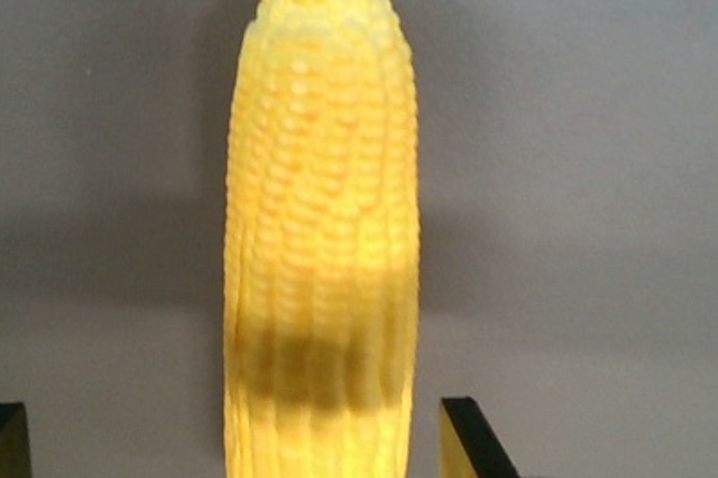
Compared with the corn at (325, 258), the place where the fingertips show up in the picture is lower.
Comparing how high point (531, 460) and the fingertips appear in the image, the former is lower.
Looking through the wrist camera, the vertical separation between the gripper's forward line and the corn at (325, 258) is 39 millimeters up.
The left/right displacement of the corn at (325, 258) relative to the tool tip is 20 millimeters right.
